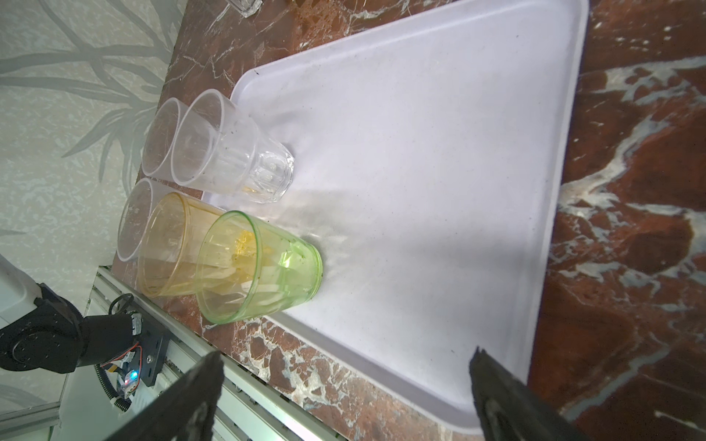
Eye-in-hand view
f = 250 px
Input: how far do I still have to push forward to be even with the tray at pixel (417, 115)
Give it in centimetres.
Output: Around 16 centimetres to go.
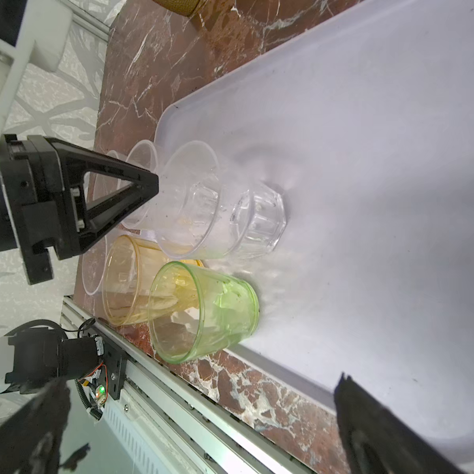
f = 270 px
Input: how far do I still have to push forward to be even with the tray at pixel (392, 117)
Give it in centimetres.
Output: Around 13 centimetres to go.
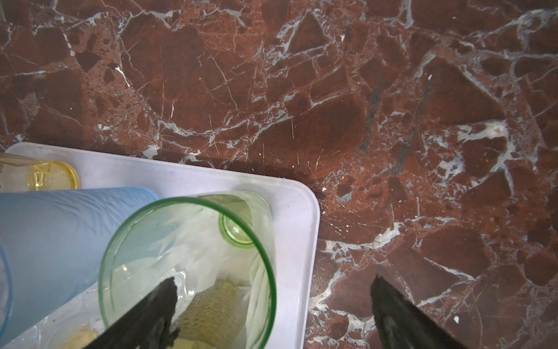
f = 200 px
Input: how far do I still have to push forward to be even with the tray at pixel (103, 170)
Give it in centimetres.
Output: Around 15 centimetres to go.
